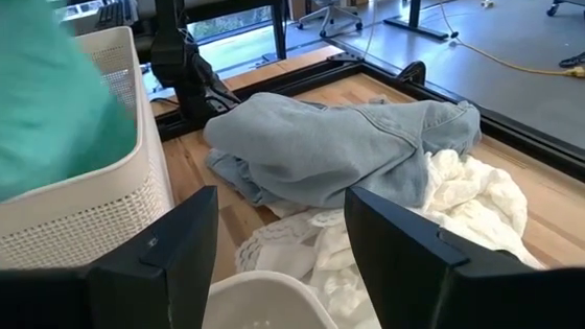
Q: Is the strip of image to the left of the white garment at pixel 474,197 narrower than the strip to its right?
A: no
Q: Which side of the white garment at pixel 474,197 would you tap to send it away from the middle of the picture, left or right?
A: left
